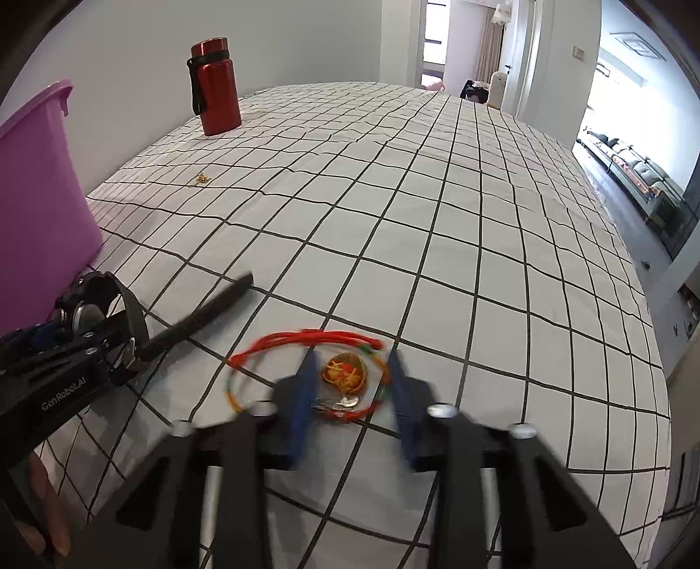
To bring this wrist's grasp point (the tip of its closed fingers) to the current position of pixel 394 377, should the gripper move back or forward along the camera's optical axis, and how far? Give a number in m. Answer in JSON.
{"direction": "back", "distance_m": 0.026}

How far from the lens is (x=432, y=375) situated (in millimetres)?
124

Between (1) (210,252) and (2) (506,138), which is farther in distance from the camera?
(2) (506,138)

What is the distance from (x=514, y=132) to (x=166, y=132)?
0.773m

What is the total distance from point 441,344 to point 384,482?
75mm

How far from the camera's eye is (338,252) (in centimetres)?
17.3

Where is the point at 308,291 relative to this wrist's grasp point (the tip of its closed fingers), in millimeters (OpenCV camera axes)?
(-26, -41, 25)

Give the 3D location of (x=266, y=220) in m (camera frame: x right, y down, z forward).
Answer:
(-0.065, -0.061, 0.195)

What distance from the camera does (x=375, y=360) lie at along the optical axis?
12.8cm

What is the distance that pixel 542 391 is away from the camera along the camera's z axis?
0.115 meters

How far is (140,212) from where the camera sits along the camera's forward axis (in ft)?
0.717

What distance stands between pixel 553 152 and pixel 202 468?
66.7cm

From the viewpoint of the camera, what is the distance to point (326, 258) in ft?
0.558

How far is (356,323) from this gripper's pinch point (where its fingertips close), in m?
0.027

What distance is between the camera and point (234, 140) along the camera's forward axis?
322mm

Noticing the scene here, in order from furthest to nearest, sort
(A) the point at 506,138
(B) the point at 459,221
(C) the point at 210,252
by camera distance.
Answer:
1. (A) the point at 506,138
2. (B) the point at 459,221
3. (C) the point at 210,252

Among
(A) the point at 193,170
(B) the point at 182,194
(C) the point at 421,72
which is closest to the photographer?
(B) the point at 182,194

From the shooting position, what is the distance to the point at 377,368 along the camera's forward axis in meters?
0.126

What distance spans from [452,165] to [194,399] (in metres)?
0.318

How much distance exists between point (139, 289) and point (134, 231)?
0.316ft

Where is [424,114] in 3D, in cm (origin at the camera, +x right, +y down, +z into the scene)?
(13.5, -34.2, 40.2)

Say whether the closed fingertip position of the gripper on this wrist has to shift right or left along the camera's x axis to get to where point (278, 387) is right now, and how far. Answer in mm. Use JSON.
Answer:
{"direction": "left", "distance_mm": 27}

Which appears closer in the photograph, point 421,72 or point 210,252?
point 210,252

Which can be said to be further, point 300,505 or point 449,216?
point 449,216

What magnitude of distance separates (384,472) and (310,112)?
513mm

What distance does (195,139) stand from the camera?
1.168 ft

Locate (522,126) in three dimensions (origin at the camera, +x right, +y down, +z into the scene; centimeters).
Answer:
(43.3, -43.5, 47.2)
